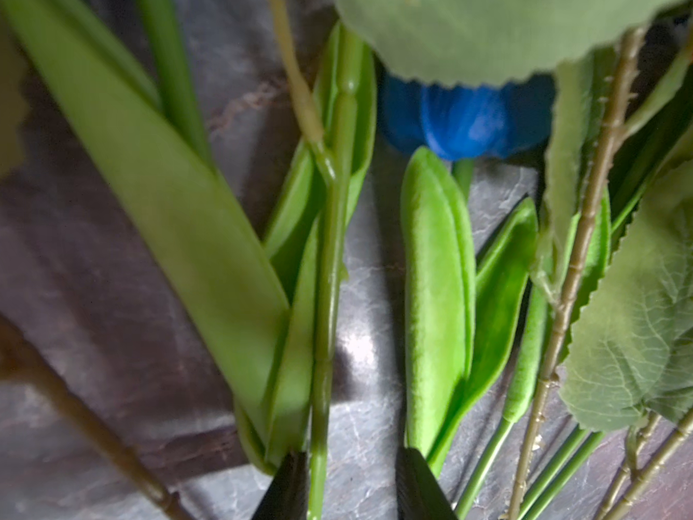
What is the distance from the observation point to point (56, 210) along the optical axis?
0.208 feet

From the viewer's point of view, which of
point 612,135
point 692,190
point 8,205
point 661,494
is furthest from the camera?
point 661,494

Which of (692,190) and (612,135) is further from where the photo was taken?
(692,190)

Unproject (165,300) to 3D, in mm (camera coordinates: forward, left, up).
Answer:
(75, 39, -8)

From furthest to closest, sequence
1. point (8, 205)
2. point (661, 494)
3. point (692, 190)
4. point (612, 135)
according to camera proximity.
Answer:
point (661, 494) > point (692, 190) > point (612, 135) > point (8, 205)

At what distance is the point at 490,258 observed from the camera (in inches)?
4.20

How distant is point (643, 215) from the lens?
105 millimetres

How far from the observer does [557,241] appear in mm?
96

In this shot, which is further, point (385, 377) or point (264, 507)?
point (385, 377)

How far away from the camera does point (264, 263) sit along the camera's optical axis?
0.239 ft

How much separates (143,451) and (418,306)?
2.88 inches

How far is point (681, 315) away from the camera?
10.9cm

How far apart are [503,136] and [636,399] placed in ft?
0.364

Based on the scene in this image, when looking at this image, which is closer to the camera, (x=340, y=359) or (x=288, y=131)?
(x=288, y=131)

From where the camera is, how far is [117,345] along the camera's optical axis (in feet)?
0.243

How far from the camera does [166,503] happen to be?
0.090 m

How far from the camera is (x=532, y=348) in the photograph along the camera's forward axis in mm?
119

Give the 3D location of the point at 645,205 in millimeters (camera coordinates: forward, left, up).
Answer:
(106, -91, 15)

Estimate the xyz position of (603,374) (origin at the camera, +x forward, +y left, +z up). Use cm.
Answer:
(11.3, -8.4, -3.5)

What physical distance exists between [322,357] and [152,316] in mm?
38

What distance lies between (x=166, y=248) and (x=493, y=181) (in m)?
0.086

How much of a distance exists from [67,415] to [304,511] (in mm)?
58

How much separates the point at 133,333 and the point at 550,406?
0.539ft
